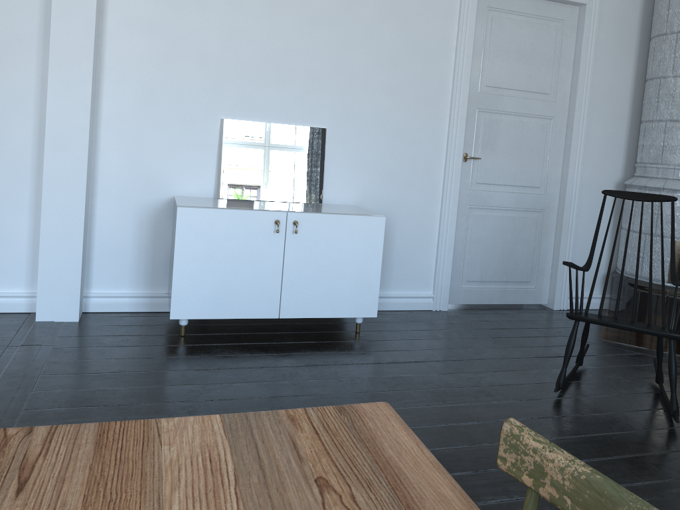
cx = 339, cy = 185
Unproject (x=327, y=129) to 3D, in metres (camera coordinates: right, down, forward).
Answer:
(-0.09, -0.37, 3.91)

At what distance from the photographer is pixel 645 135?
14.3ft

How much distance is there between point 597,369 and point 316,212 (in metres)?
4.32

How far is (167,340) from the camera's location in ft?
10.4

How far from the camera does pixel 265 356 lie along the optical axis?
305cm

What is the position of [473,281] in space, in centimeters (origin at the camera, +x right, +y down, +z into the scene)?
(101, 72, 441)

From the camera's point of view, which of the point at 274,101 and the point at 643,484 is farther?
the point at 274,101

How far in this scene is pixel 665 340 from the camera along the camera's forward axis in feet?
13.0

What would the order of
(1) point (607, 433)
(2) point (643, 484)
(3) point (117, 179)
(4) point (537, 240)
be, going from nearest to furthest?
(2) point (643, 484)
(1) point (607, 433)
(3) point (117, 179)
(4) point (537, 240)

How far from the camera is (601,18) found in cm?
449

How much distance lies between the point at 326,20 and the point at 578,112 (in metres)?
2.07

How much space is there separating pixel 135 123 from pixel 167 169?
33cm

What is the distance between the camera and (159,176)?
361 centimetres

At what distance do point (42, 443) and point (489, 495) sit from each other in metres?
1.66

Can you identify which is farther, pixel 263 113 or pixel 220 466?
pixel 263 113

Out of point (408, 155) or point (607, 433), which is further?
point (408, 155)

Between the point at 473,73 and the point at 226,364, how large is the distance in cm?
267

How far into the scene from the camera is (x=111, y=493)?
25.6 inches

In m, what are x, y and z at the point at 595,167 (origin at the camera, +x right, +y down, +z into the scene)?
(2.01, -0.14, 4.59)

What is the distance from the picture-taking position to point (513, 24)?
4.32m

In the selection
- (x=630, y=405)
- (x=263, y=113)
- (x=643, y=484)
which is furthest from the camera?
(x=263, y=113)

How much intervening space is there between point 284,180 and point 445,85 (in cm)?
134

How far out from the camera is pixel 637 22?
4595 millimetres
